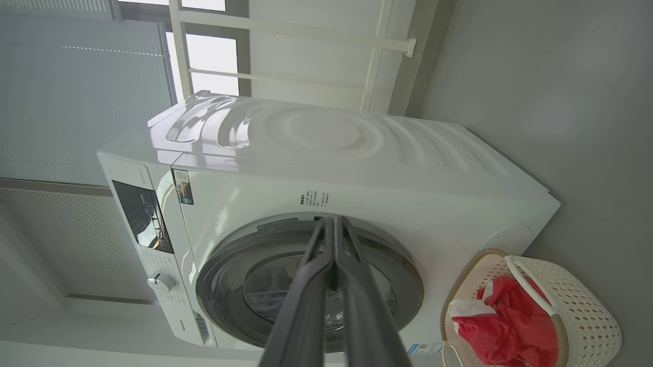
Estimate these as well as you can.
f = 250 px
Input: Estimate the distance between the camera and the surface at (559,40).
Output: ~53.0 cm.
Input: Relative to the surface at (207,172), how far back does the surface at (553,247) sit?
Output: ~12.2 cm.
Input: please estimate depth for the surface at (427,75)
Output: ~114.1 cm.
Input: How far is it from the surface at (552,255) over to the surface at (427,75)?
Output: ~94.5 cm.
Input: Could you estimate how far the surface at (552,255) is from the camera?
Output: ~51.1 cm.
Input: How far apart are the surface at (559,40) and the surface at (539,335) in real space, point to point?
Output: ~62.7 cm.
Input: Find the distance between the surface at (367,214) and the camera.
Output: ~43.5 cm.
